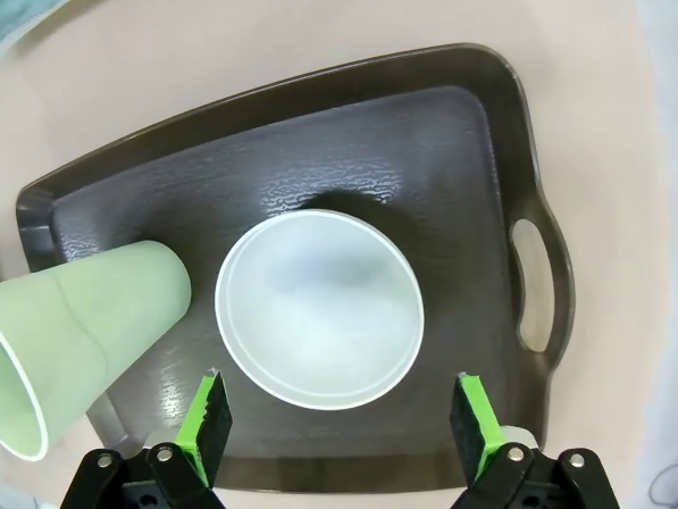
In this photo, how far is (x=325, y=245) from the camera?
0.837 ft

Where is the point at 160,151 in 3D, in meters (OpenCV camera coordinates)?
(-0.121, -0.071, 0.259)

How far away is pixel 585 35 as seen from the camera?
0.654 ft

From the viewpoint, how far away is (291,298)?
0.268m

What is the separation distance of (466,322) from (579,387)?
11.0 cm

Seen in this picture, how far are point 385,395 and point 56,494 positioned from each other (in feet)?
1.844

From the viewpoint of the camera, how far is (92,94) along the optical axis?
0.876 feet

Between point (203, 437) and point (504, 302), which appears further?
point (504, 302)

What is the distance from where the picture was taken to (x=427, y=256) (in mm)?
251

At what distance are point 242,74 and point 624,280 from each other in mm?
287

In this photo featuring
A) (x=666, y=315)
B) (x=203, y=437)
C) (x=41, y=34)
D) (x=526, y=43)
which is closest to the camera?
(x=203, y=437)

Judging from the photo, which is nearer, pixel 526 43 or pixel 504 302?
pixel 526 43

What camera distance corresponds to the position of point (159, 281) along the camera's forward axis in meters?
0.249

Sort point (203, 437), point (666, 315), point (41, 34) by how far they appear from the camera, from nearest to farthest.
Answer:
point (203, 437), point (666, 315), point (41, 34)

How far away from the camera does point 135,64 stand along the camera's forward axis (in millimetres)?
255

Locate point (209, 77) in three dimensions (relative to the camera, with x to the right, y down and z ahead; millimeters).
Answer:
(-85, -118, 249)

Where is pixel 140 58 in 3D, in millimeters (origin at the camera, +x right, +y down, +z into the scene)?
(-143, -144, 254)

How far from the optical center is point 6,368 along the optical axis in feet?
0.573

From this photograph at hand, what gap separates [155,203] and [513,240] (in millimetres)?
243

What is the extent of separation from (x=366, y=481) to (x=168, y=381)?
0.179 metres

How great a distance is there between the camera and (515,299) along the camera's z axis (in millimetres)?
246

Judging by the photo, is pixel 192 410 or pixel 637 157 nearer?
pixel 192 410

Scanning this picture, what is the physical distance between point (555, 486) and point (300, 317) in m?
0.205
